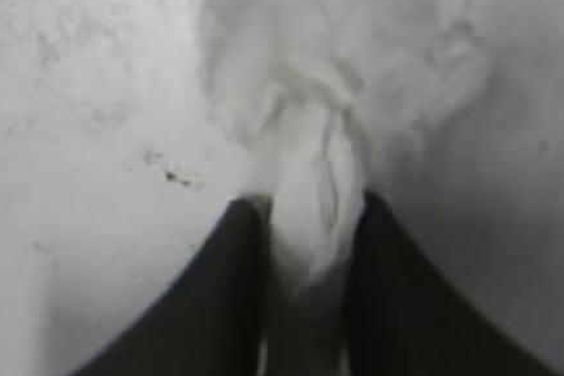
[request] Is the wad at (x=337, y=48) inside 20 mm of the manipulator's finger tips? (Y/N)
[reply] N
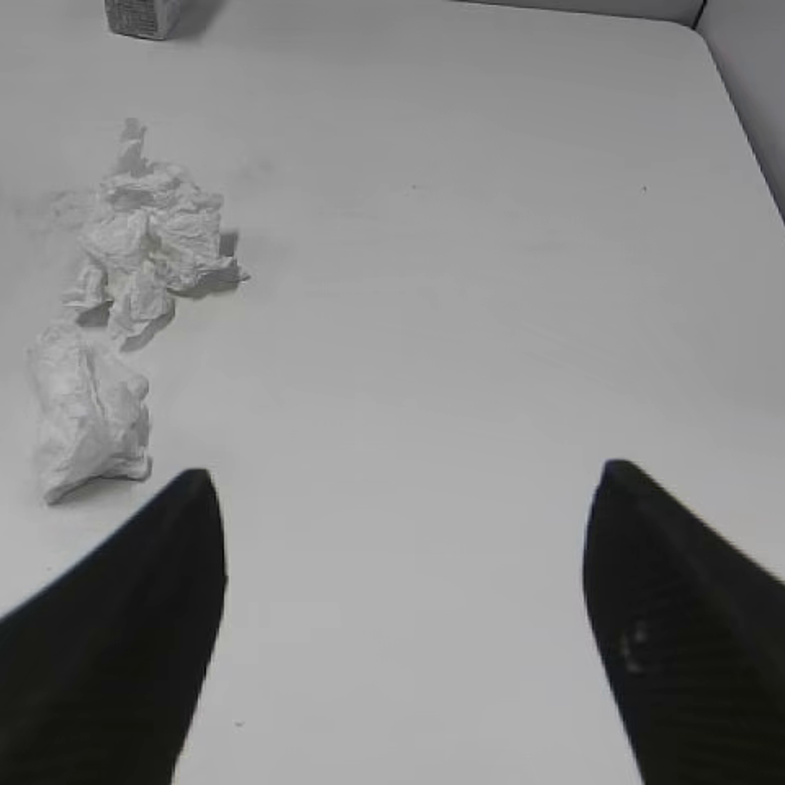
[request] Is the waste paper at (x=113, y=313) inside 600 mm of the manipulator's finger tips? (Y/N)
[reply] Y
